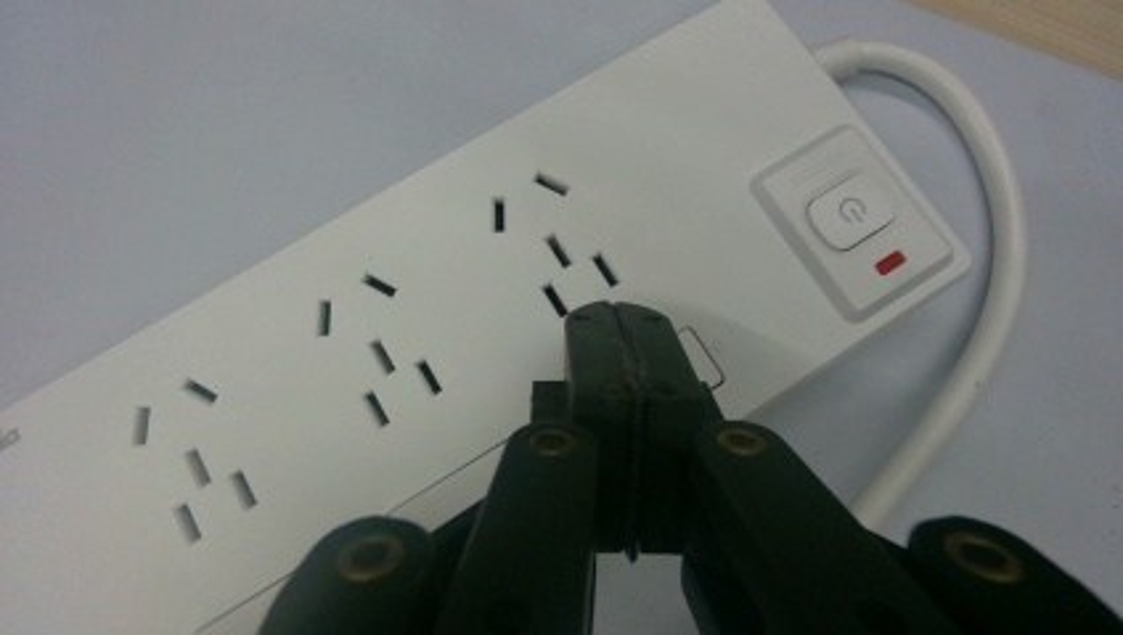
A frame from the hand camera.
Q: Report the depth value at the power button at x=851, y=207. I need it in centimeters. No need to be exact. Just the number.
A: 12
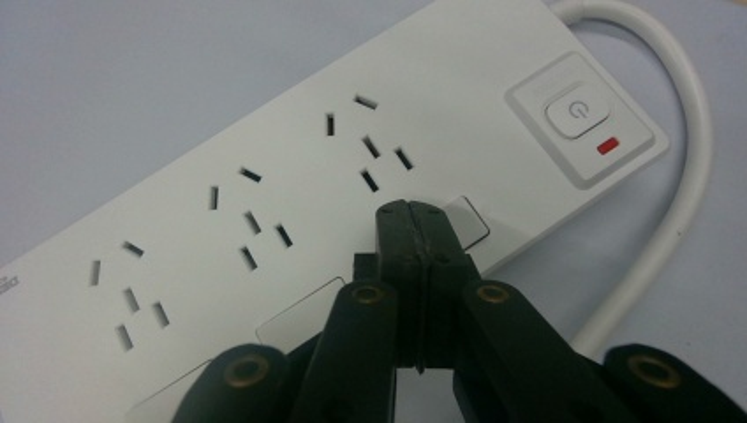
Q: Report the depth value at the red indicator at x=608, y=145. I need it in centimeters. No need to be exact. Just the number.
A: 11
